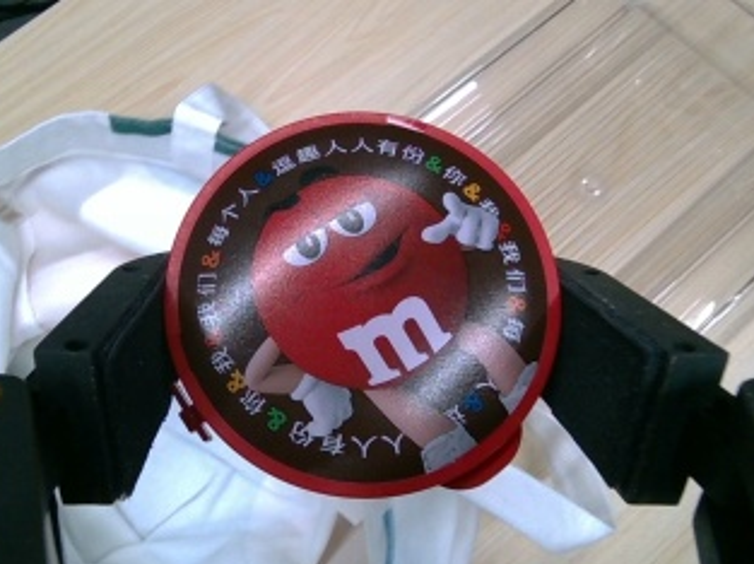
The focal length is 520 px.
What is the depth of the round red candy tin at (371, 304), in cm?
8.1
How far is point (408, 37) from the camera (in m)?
0.36
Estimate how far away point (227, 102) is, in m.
0.31
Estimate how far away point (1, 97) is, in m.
0.36
